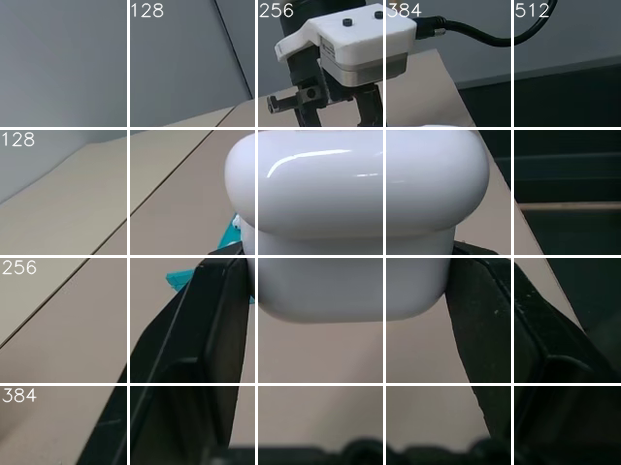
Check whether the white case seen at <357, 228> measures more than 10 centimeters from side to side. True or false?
False
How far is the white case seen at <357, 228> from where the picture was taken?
7.2 centimeters
